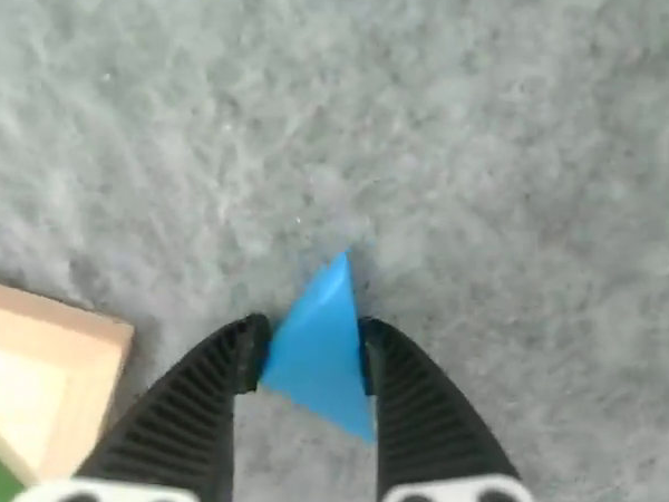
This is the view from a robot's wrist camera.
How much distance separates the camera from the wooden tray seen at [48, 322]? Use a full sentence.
The photo places the wooden tray seen at [48, 322] at a depth of 0.115 m.

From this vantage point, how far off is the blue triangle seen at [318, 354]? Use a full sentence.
Looking through the camera, the blue triangle seen at [318, 354] is about 0.120 m away.

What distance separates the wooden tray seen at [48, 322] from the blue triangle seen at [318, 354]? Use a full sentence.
The segment joining the wooden tray seen at [48, 322] and the blue triangle seen at [318, 354] has a length of 0.062 m.

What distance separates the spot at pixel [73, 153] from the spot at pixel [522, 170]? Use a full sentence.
A straight line from the spot at pixel [73, 153] to the spot at pixel [522, 170] would be 0.105 m long.

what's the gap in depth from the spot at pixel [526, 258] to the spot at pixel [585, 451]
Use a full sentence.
The distance from the camera to the spot at pixel [585, 451] exceeds that to the spot at pixel [526, 258] by 0.026 m.

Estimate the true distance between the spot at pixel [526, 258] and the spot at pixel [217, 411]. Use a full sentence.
The Euclidean distance from the spot at pixel [526, 258] to the spot at pixel [217, 411] measures 0.089 m.

